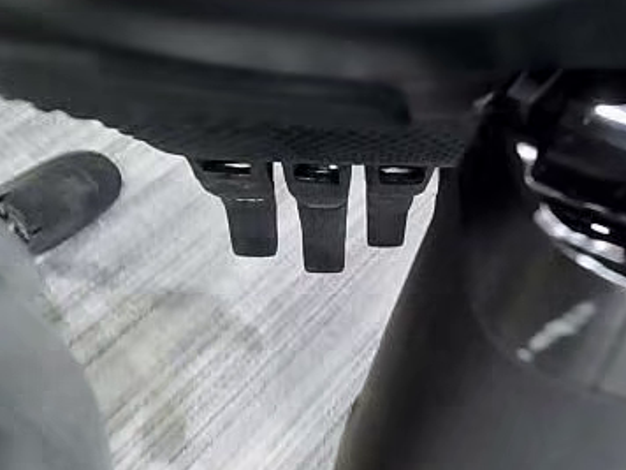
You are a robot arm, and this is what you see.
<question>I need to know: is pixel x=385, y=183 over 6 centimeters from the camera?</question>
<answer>Yes</answer>
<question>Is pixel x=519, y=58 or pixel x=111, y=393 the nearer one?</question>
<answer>Pixel x=519, y=58</answer>
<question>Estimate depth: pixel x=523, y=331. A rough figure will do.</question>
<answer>7 centimeters</answer>
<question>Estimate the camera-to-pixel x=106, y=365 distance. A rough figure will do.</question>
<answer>60 centimeters</answer>
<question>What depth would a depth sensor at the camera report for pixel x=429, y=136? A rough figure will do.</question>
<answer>8 centimeters</answer>
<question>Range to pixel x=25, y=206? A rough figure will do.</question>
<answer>53 centimeters</answer>
